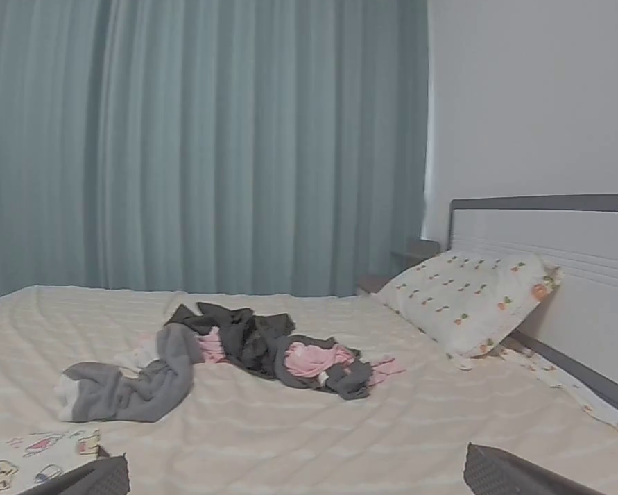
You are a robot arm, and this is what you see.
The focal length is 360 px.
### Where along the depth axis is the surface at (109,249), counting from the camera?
163 centimetres

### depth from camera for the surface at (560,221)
91 centimetres

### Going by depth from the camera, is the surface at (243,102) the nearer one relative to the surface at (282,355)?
no

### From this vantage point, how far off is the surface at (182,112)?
166 centimetres

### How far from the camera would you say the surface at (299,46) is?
171 centimetres

